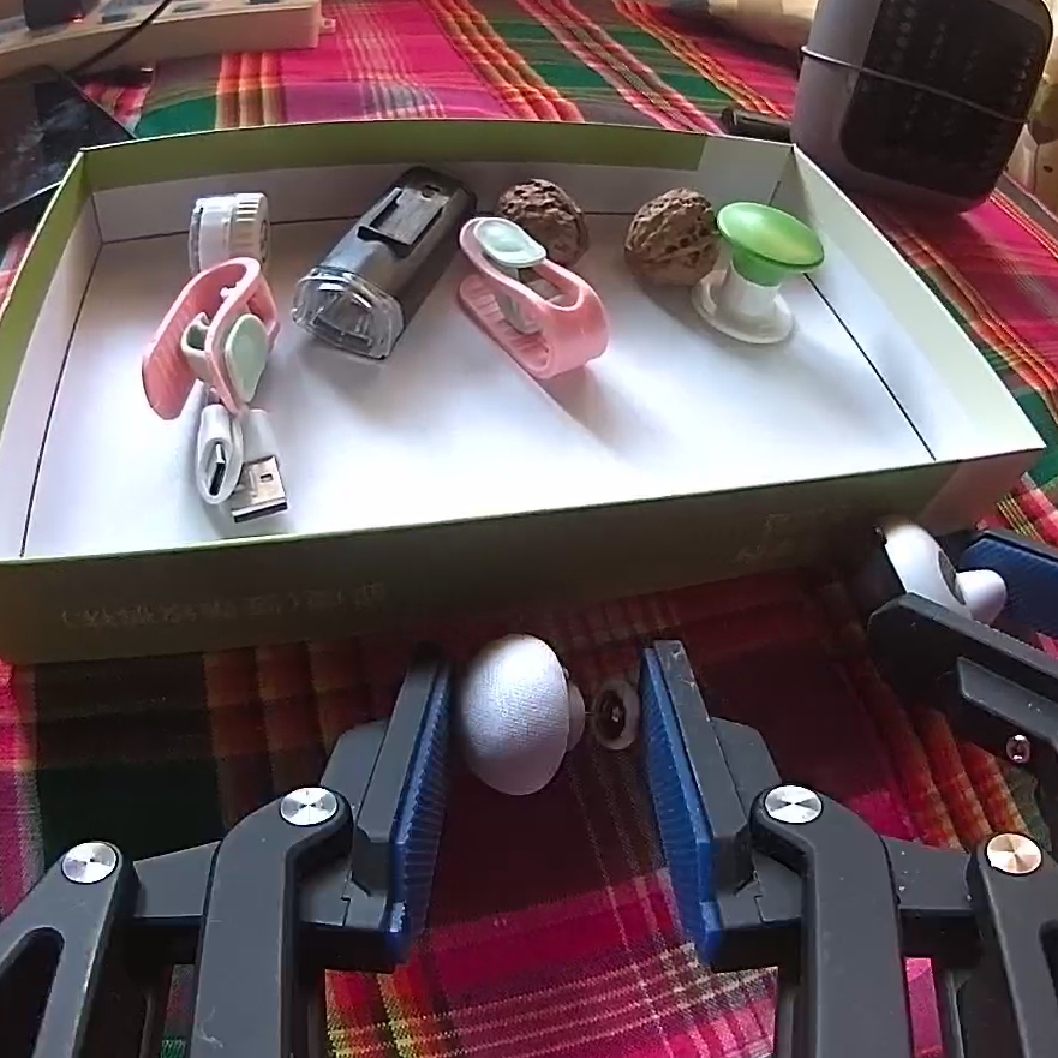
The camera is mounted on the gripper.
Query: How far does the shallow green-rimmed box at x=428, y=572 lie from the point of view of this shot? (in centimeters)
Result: 12.3 cm
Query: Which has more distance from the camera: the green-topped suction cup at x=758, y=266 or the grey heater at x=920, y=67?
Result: the grey heater
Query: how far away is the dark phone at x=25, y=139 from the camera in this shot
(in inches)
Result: 8.8 in
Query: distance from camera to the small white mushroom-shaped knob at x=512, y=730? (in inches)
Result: 4.2 in
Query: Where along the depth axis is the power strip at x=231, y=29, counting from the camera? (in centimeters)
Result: 30.4 cm
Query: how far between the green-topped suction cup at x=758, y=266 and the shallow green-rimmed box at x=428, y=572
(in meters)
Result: 0.134 m
